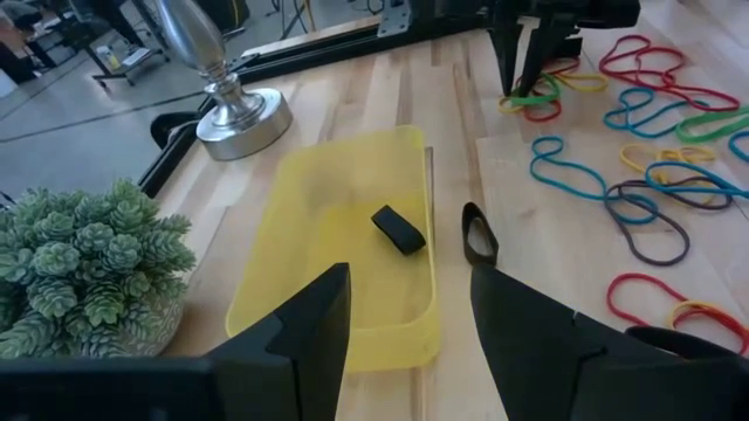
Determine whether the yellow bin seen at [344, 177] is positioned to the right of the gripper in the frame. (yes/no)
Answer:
no
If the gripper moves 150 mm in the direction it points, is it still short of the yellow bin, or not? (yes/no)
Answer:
yes
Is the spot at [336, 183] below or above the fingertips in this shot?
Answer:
above
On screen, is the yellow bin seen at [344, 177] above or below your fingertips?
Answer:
above
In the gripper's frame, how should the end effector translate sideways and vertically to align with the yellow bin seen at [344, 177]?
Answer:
42 mm left; 34 mm down
